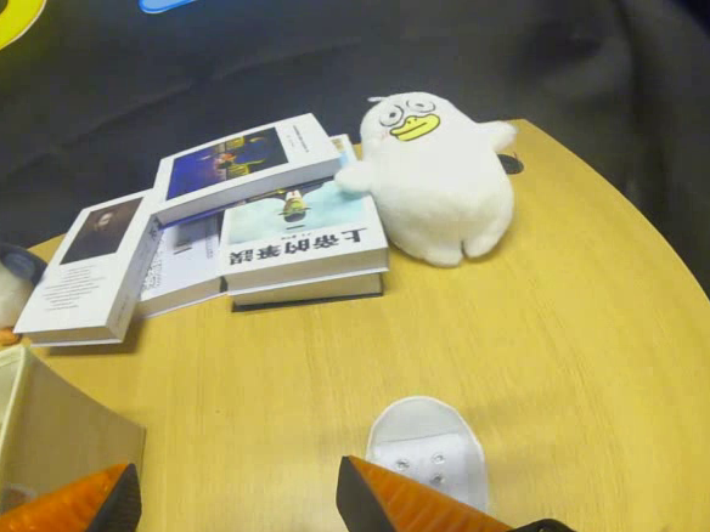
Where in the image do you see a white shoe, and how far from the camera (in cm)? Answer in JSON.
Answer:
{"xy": [429, 445], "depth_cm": 24.8}

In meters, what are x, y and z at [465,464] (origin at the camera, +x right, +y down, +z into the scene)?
(0.084, 0.146, 0.232)

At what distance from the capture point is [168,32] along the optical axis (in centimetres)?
51.5

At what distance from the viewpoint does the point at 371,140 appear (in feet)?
1.36

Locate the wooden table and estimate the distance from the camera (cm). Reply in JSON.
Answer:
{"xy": [578, 347], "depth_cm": 33.1}

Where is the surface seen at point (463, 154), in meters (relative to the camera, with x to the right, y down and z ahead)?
(0.111, -0.122, 0.365)

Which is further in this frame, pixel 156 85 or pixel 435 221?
pixel 156 85

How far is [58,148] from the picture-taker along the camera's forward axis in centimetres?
59.6

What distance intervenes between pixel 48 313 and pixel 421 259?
446mm

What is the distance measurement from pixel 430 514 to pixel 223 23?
2.421ft

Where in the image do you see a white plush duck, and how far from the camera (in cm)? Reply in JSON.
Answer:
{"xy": [434, 177], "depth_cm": 37.0}

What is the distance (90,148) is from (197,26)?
13.68 inches

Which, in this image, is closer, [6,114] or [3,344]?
[3,344]

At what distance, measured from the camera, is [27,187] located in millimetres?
623

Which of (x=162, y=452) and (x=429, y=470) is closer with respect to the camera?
(x=429, y=470)

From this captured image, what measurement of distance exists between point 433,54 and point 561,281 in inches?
20.42

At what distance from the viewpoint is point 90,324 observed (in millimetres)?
346

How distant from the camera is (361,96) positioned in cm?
69.2

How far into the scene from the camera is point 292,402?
335 millimetres

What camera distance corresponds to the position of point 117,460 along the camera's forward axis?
0.26 metres
